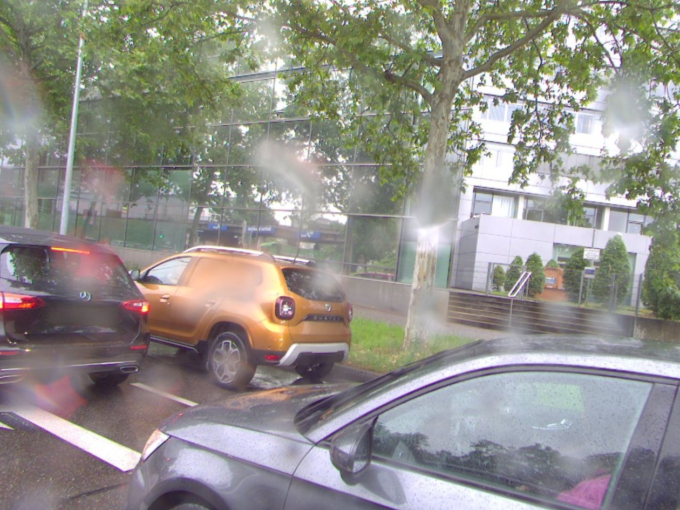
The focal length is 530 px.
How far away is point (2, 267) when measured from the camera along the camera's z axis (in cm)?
477

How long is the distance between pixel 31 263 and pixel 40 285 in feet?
0.74

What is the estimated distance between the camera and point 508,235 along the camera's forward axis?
36.9m

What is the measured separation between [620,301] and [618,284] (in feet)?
2.56

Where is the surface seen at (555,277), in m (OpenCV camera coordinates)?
(13.12, 1.31, 31.29)

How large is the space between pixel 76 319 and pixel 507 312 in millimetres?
15898

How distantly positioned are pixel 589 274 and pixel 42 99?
19.8 m

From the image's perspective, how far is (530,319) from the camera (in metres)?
17.6

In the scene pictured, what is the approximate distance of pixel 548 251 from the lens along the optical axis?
36775 millimetres

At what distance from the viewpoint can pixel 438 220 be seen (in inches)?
385

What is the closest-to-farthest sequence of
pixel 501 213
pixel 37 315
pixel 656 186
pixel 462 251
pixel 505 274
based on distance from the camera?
pixel 37 315 < pixel 656 186 < pixel 505 274 < pixel 462 251 < pixel 501 213

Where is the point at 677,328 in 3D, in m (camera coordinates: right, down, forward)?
(9.84, 2.05, 14.64)

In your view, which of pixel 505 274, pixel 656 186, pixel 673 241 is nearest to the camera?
pixel 673 241

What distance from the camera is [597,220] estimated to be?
44746 mm

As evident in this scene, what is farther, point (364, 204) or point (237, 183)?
point (237, 183)

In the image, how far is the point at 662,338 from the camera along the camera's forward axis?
48.7 feet

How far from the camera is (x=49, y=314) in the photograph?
4672 mm

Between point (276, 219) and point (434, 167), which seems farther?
point (276, 219)

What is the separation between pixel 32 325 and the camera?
15.8 ft

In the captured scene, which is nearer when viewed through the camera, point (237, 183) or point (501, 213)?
point (237, 183)

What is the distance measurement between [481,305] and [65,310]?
52.9 ft

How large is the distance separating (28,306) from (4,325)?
0.76ft

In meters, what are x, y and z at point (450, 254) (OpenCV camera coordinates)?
(4.04, -0.02, 19.12)
